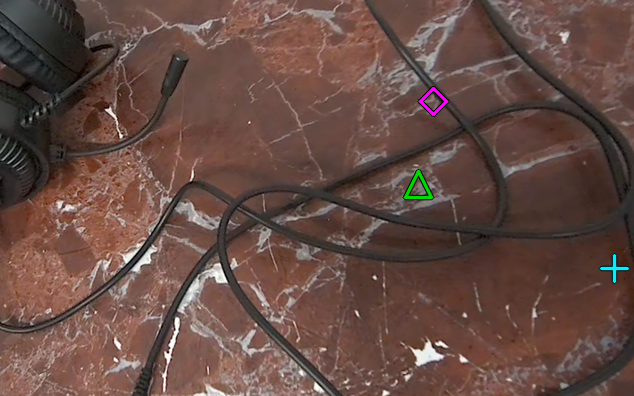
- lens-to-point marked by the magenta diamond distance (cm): 29.4
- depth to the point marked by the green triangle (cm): 28.2
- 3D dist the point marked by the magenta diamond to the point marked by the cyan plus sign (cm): 10.4
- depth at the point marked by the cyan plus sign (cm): 26.2
